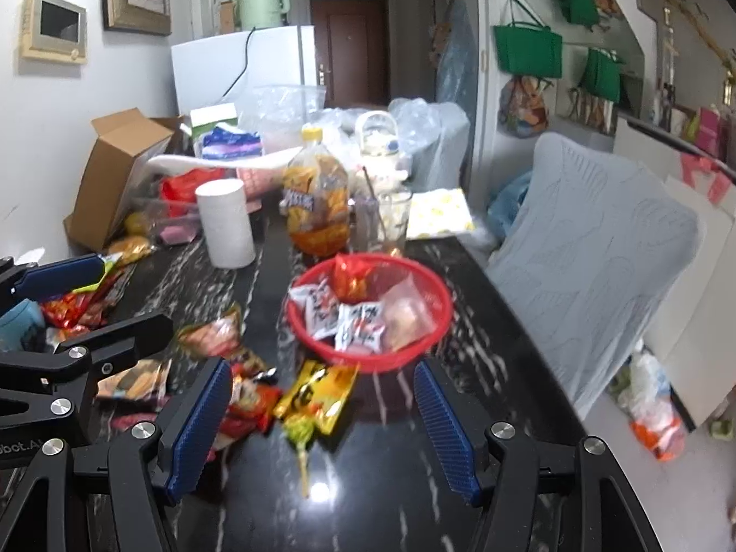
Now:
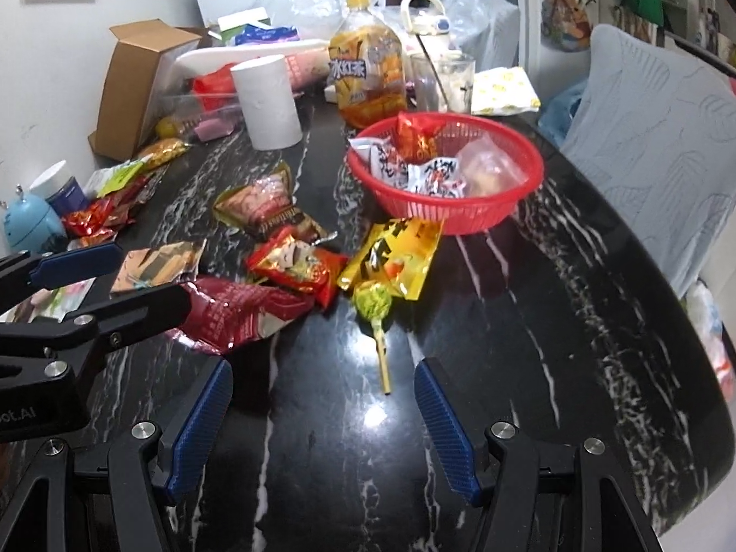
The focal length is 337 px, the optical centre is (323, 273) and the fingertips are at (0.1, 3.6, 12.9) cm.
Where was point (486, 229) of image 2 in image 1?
[399, 366]
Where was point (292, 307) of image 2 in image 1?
[238, 430]
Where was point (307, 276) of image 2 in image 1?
[250, 408]
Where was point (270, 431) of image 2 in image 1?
[223, 516]
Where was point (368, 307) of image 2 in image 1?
[295, 435]
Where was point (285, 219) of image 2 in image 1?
[235, 358]
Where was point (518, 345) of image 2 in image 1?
[412, 464]
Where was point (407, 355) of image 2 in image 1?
[323, 470]
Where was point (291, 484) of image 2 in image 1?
out of view
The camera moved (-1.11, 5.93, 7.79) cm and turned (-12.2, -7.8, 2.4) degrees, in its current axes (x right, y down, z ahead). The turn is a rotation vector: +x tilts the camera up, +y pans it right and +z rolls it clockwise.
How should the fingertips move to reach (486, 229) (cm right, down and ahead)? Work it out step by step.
Same point in image 1: (399, 366)
Lens distortion: too large to triangulate
Depth by eye: about 25.8 cm
Right of the camera: about 13.7 cm
Down from the camera: about -3.7 cm
From the fingertips = (right, down, depth) - fingertips = (13.7, -3.7, 25.8) - (0.1, 3.6, 12.9) = (13.6, -7.3, 12.9) cm
Between the fingers? no
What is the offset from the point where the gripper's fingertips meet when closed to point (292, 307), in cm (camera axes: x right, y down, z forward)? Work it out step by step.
Same point in image 1: (238, 430)
Lens distortion: too large to triangulate
Depth by eye: about 22.8 cm
Right of the camera = (x - centre x) * depth / focal length = (292 - 323) * 22.8 / 337 = -2.1 cm
Down from the camera = (y - centre y) * depth / focal length = (307 - 273) * 22.8 / 337 = 2.3 cm
From the fingertips = (right, down, depth) - fingertips = (-2.1, 2.3, 22.8) - (0.1, 3.6, 12.9) = (-2.2, -1.3, 9.9) cm
Between the fingers? no
